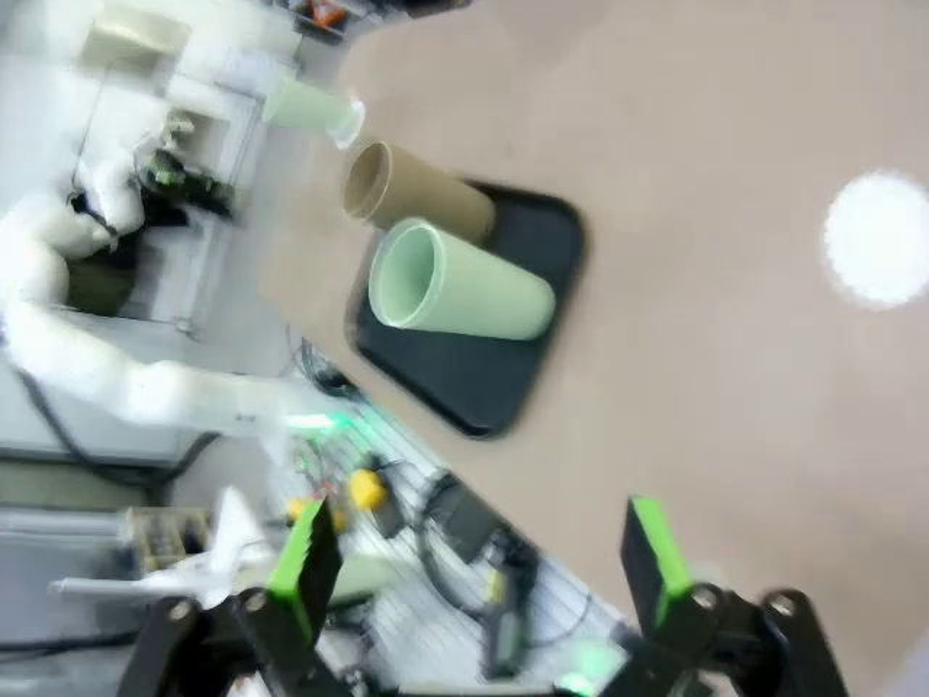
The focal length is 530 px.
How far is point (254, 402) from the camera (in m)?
0.90
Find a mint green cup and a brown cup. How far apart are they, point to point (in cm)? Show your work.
Mint green cup: pixel (495, 304), depth ≈ 44.6 cm
Brown cup: pixel (392, 188), depth ≈ 47.2 cm
Difference in the image plane ≈ 14.8 cm
Depth difference = 47.2 - 44.6 = 2.6 cm
Distance = sqrt(difference in the image plane^2 + depth difference^2) = sqrt(14.8^2 + 2.6^2) = 15.0 cm
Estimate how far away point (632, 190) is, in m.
0.46
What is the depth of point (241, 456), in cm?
293.1
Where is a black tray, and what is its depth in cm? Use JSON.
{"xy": [472, 381], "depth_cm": 57.4}
